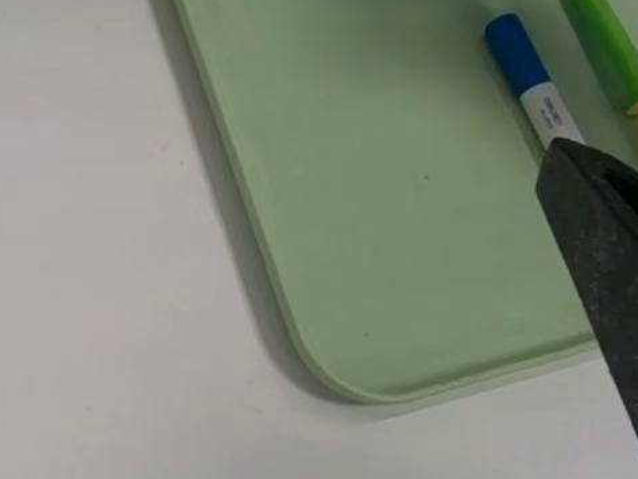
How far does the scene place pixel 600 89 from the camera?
448mm

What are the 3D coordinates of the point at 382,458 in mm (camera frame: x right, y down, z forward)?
(21, 78, 328)

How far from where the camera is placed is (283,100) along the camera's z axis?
369 mm

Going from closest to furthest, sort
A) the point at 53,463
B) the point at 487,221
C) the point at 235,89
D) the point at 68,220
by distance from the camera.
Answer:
the point at 53,463 < the point at 68,220 < the point at 235,89 < the point at 487,221

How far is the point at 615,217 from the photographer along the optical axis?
0.113 metres

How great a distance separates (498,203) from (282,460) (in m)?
0.152

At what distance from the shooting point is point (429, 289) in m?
0.362

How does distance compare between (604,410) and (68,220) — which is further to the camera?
(604,410)

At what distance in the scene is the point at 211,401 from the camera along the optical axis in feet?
1.015

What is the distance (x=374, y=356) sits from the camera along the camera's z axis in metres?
0.340

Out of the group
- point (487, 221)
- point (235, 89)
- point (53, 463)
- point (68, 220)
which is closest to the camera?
point (53, 463)

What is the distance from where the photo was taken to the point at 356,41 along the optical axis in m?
0.398

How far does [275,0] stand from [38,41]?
110 mm

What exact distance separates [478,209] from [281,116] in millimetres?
92

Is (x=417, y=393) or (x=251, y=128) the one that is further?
(x=251, y=128)

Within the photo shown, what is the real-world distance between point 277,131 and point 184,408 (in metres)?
0.122

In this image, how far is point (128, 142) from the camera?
13.18 inches

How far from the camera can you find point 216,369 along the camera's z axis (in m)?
0.315

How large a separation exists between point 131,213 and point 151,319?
4.1 cm

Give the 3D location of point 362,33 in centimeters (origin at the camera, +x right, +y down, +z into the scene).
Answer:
(1.8, -9.4, 40.1)

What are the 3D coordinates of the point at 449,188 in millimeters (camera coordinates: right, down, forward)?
(53, -22, 386)

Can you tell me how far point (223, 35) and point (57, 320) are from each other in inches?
5.74
